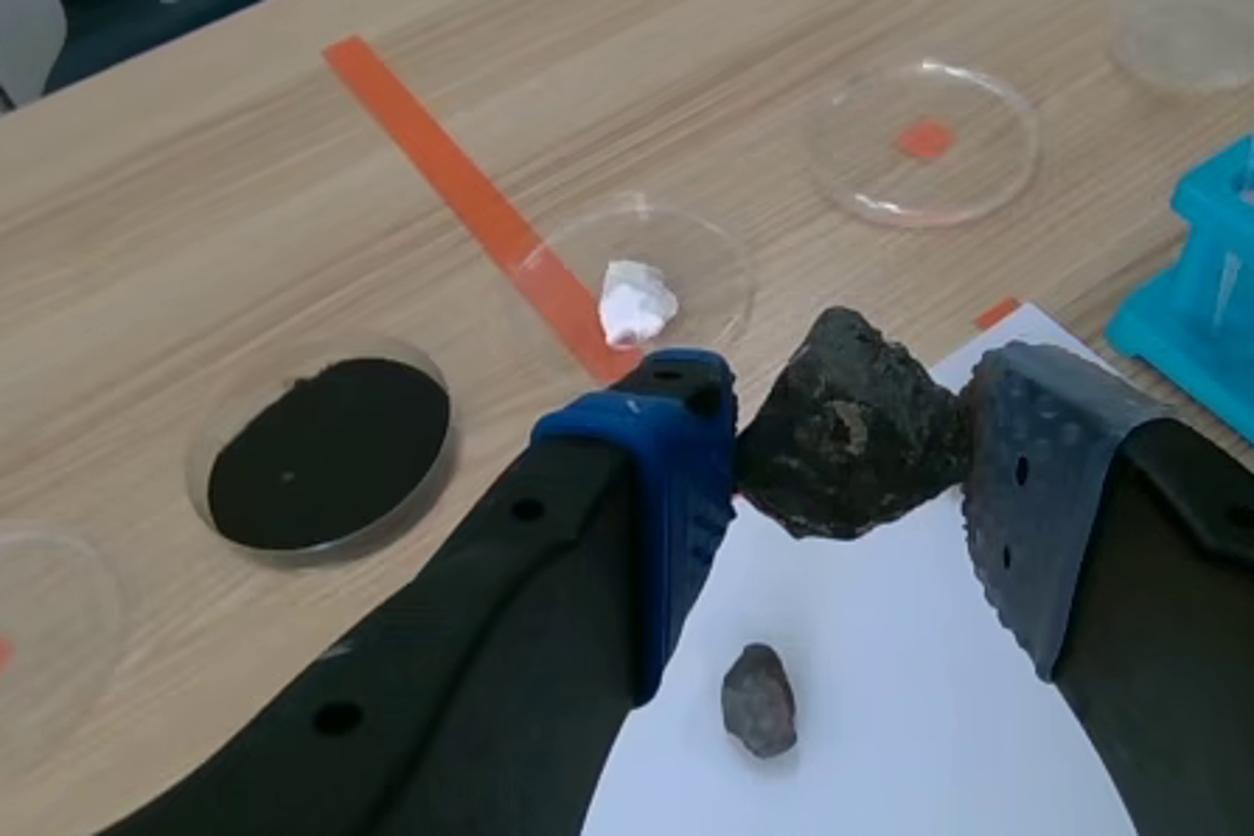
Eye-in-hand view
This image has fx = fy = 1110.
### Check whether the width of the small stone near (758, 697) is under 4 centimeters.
Yes

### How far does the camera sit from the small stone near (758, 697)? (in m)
0.287

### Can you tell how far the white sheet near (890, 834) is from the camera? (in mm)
281

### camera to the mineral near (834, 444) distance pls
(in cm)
13.8

